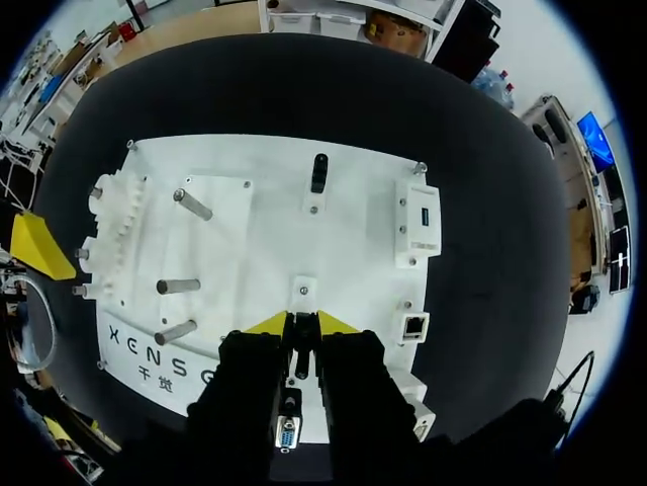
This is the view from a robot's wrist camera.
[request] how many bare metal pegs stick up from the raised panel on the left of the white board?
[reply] There are three metal pegs.
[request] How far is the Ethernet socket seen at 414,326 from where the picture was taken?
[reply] 0.120m.
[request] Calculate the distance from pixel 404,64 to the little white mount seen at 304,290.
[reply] 0.298m.
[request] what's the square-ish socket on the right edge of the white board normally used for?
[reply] Plugging in a network cable
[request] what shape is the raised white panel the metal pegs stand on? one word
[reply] Rectangular
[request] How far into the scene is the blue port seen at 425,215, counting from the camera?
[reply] 0.125m.
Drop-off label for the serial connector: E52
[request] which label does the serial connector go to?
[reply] The serial connector goes to E52.
